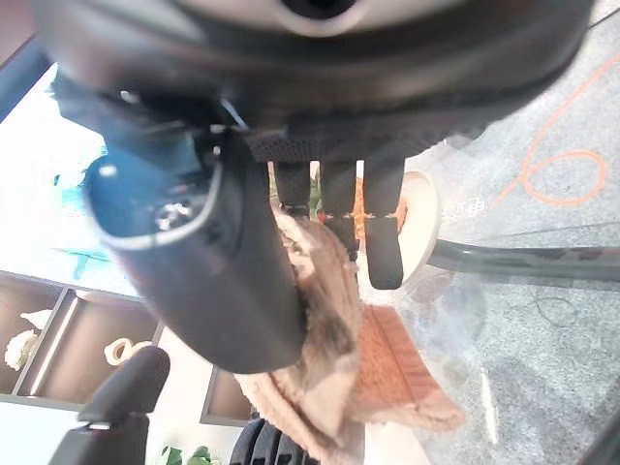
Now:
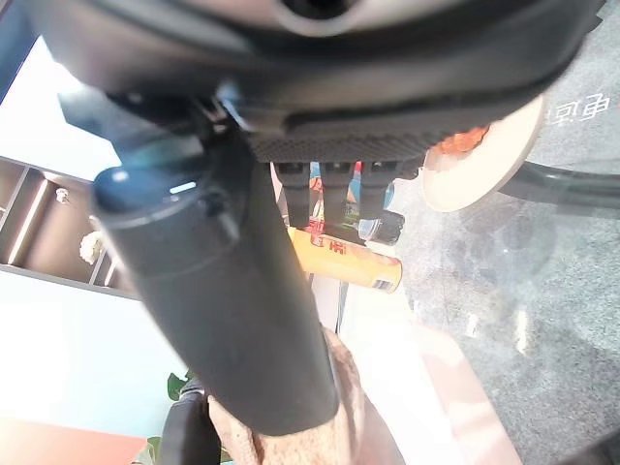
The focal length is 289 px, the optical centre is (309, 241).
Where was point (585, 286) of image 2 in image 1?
[519, 347]
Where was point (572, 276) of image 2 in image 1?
[506, 339]
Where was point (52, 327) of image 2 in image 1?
out of view
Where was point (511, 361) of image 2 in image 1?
[473, 432]
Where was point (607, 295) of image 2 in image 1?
[539, 355]
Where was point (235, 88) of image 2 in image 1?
on the gripper
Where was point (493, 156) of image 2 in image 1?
[412, 244]
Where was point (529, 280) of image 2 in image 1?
[472, 345]
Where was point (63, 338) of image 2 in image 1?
out of view
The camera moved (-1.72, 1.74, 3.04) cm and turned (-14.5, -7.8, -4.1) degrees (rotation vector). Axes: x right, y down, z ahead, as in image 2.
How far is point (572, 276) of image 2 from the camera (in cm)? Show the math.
In image 1: (506, 339)
Lens distortion: small
Corrected for the turn = (506, 339) rotated by (14.5, 7.8, 4.1) degrees = (549, 284)
Shift in x = 549 - 572 = -23 px
Pixels from centre = 549 - 309 = 240 px
Depth = (focal length × move right - pixels from centre × move ahead) / shift = (289 × (-1.72) - 240 × 3.04) / (-23) = (-497.08 - 729.6) / (-23) = -1226.68 / (-23) = 53.3 cm
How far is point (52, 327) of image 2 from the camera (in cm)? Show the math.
In image 1: out of view, so can't triangulate
Estimated depth ≈ 121.0 cm
